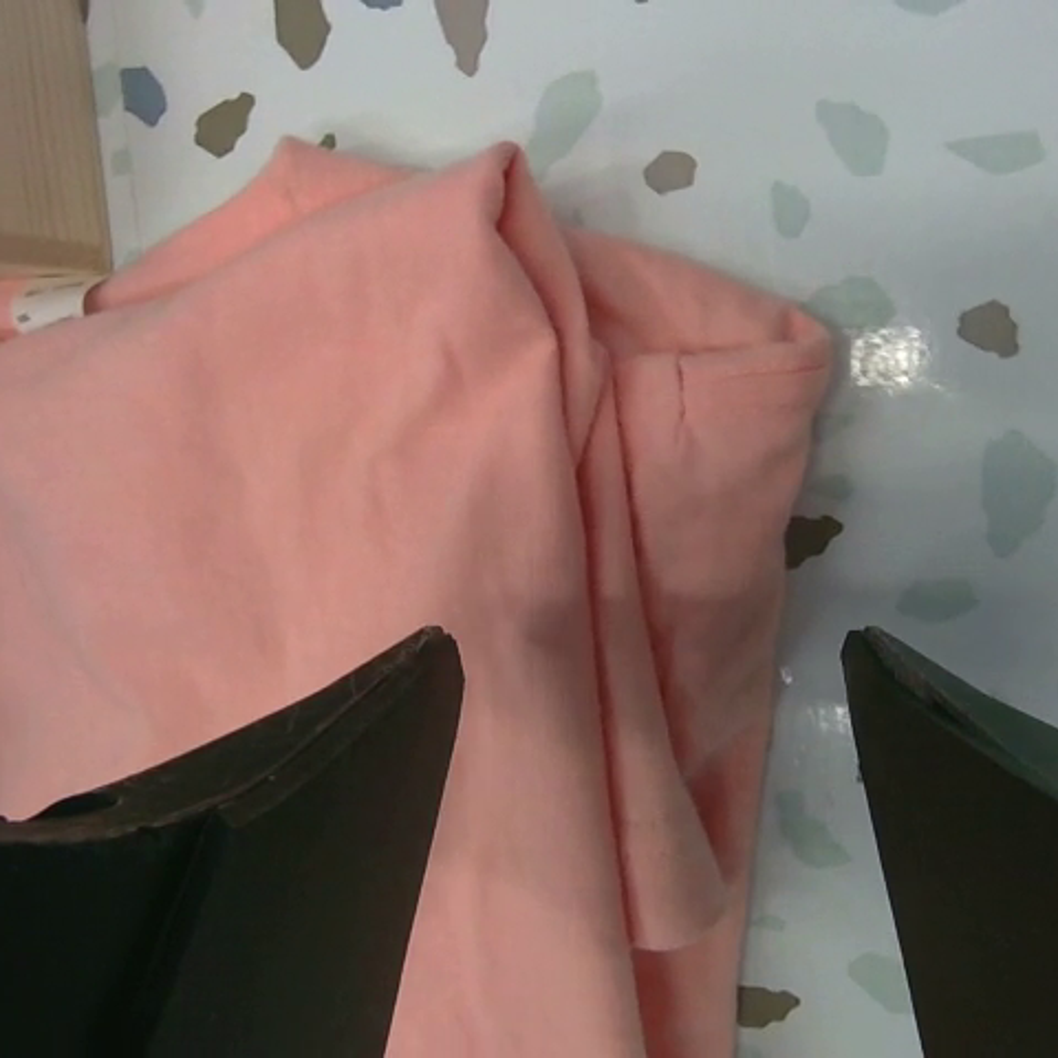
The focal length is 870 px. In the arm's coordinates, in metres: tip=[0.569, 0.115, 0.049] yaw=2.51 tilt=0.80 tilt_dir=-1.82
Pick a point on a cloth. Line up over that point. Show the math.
Cloth: pixel (382, 406)
Where the gripper would land: (682, 624)
Offset right in the picture ≈ -0.057 m
Offset up in the picture ≈ 0.041 m
Picture right, in the arm's axes = (cos(yaw), sin(yaw)) = (cos(2.51), sin(2.51)) = (-0.807, 0.590)
Picture up, in the arm's axes = (-sin(yaw), cos(yaw)) = (-0.590, -0.807)
Move = offset right · picture right + offset up · picture up = -0.057 · (-0.807, 0.590) + 0.041 · (-0.590, -0.807) = (0.022, -0.067) m
Target = tip + move = (0.569, 0.115) + (0.022, -0.067) = (0.591, 0.048) m
Length of the move = √(0.022² + (-0.067)²) = 0.071 m
Lined up before moving (within 0.02 m)? 0.071 ≥ 0.02, so no
